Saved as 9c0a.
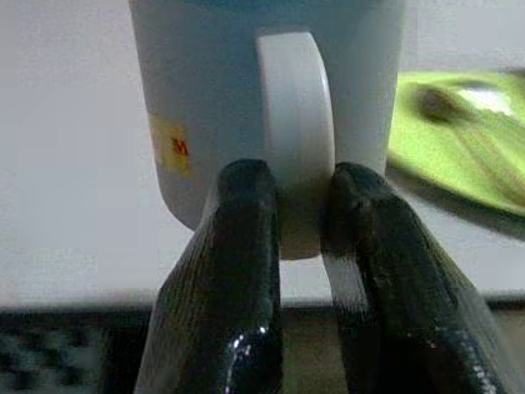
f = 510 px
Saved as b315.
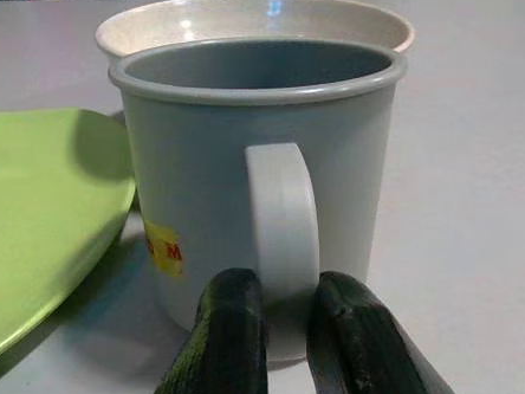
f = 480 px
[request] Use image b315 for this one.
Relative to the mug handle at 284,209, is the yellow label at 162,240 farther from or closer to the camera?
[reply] Farther.
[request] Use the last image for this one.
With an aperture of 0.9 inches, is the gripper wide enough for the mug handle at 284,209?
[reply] Yep.
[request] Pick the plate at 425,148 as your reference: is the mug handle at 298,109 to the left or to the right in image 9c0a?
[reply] Left.
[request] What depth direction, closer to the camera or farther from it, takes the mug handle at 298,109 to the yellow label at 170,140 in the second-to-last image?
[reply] Farther.
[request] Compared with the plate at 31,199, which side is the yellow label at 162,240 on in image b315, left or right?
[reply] Right.
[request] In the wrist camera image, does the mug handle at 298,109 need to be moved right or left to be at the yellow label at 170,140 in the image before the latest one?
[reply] Left.
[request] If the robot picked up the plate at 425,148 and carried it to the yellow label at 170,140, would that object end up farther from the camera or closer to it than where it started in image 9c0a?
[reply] Closer.
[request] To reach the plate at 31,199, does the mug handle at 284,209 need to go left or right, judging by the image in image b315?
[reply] Left.
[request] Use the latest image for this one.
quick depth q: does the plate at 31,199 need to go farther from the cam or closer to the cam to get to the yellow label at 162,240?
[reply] Closer.
